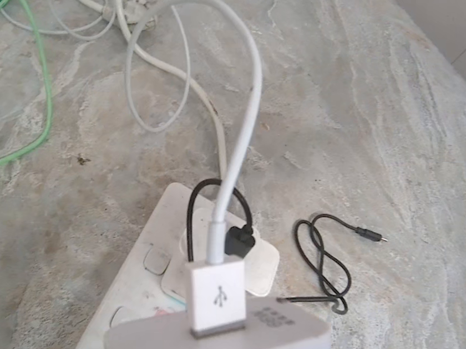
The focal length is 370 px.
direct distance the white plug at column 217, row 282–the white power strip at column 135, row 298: 16 cm
